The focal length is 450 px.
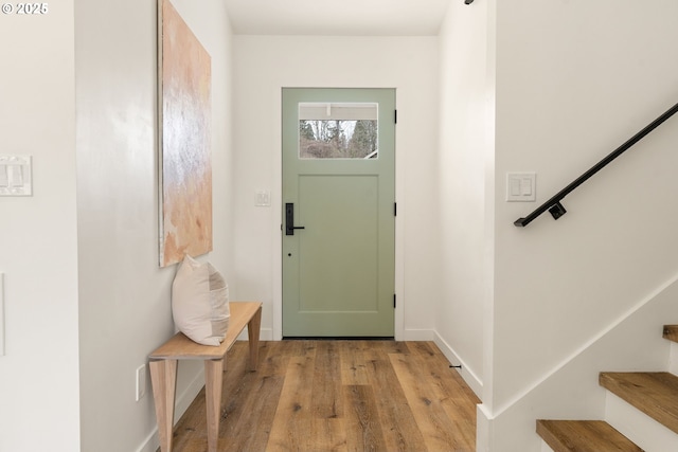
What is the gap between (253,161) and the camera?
374 centimetres

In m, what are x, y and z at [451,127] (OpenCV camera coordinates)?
(0.82, -0.71, 3.25)

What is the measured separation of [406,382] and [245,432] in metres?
1.10

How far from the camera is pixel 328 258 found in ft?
12.4

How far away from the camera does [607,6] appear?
1.81 metres

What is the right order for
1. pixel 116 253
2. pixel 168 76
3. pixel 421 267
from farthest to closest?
1. pixel 421 267
2. pixel 168 76
3. pixel 116 253

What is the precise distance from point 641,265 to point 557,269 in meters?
0.33

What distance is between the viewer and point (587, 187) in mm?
1817

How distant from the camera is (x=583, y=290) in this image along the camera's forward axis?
6.00 feet

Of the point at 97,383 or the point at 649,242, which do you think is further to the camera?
the point at 649,242

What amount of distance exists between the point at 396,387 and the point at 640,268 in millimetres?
1511

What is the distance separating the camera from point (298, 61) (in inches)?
147

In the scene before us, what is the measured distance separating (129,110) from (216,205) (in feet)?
4.75

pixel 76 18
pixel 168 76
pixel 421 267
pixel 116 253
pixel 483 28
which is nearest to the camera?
pixel 76 18

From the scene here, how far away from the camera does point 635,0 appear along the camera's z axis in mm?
1804

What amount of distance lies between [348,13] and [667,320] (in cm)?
288

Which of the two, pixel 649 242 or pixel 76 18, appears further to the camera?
pixel 649 242

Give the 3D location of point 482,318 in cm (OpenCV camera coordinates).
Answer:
(82, 53, 256)

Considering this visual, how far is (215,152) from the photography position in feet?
10.3

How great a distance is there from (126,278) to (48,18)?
0.91 metres

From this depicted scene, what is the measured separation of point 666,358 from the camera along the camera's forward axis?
1801mm

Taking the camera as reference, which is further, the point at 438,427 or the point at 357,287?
the point at 357,287

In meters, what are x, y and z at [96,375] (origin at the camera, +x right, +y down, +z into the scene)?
(-0.80, 0.50, 1.49)
